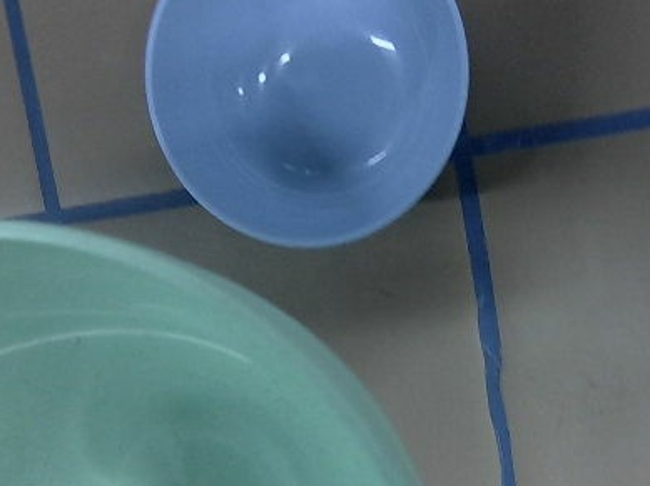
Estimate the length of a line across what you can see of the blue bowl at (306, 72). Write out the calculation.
True size ≈ 14.2 cm
Edges: (146, 77), (468, 77)
Apparent size = 468 − 146 = 322 px
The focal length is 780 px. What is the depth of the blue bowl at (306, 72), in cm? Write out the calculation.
Distance = focal length × true size ÷ apparent size = 780 × 14.2 ÷ 322 = 34.4 cm
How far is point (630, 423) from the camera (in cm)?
40.2
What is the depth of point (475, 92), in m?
0.386
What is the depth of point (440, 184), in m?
0.397
